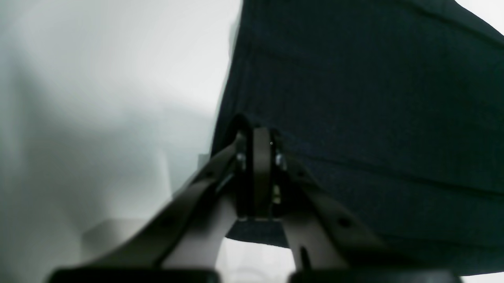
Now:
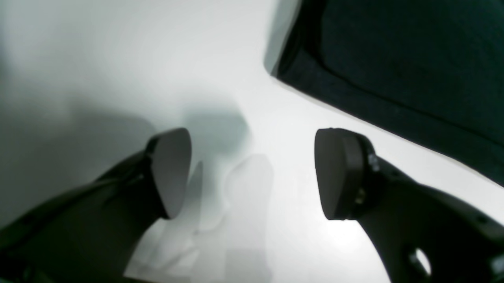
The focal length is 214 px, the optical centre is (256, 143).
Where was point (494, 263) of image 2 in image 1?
on the gripper
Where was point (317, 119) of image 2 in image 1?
[244, 262]
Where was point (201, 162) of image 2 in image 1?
out of view
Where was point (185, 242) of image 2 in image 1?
out of view
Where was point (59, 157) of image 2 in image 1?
out of view
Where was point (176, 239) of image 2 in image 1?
out of view
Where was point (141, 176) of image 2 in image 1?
on the gripper
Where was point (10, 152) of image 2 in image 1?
out of view
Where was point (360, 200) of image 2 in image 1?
on the gripper
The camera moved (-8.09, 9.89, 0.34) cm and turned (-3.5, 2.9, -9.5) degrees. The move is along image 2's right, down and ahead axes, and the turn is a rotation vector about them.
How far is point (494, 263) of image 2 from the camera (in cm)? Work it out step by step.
Match in image 1: it moves with the camera, so can't triangulate
Estimated depth ≈ 4.2 cm
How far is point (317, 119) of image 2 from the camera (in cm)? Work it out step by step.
Match in image 1: (244, 262)
Lens distortion: small
Corrected for the turn = (244, 262) rotated by (3.5, -2.9, 9.5) degrees = (216, 242)
Disparity in y = 242 - 119 = 123 px
Pixels from centre = 242 - 143 = 99 px
Depth = (focal length × move down - pixels from centre × move ahead) / disparity = (214 × 9.89 - 99 × 0.34) / 123 = (2116.46 - 33.66) / 123 = 2082.8 / 123 = 16.9 cm
